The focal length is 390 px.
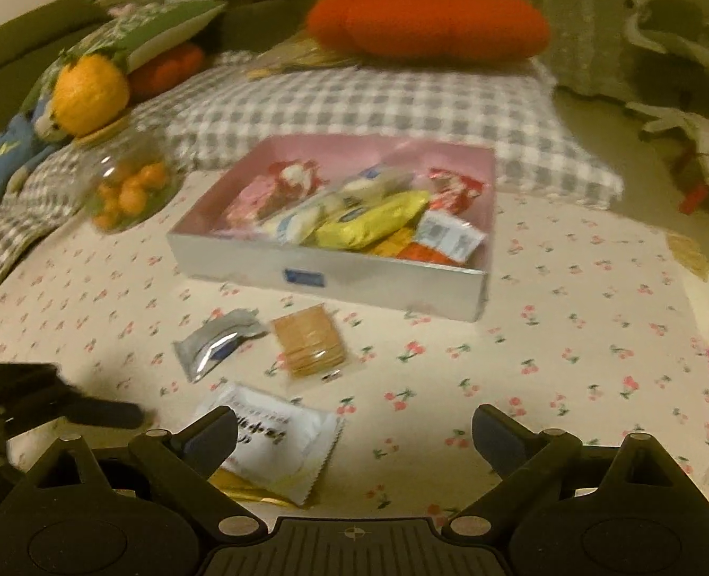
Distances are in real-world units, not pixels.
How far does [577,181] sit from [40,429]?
0.554m

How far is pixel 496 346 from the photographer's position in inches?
9.79

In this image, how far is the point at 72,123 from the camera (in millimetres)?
338

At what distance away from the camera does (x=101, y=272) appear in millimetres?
367

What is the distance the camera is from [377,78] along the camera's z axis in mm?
471

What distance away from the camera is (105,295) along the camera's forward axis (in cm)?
33.8

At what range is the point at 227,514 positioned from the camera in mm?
57

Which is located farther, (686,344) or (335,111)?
(335,111)

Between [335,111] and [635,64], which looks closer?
[335,111]

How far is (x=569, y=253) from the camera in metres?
0.308

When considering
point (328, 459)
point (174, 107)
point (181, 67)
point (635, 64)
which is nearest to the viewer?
point (328, 459)

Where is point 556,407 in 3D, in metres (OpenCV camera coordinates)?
(0.123, 0.071, 0.210)

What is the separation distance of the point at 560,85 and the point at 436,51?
166.1 cm

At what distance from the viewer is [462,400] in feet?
0.733

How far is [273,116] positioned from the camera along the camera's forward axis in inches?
17.68

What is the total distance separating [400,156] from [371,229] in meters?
0.145

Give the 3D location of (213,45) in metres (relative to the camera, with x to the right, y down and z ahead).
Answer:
(-0.333, -0.587, 0.777)

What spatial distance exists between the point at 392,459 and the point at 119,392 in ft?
0.670

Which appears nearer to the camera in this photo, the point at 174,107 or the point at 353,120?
the point at 353,120

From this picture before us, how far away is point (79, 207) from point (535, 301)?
0.560m

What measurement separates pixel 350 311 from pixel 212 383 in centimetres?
10.9

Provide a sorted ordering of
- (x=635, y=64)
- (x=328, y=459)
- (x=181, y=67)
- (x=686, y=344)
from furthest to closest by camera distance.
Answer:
(x=635, y=64)
(x=181, y=67)
(x=686, y=344)
(x=328, y=459)

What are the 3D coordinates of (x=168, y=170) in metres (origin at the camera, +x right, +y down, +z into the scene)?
(-0.235, -0.152, 0.449)
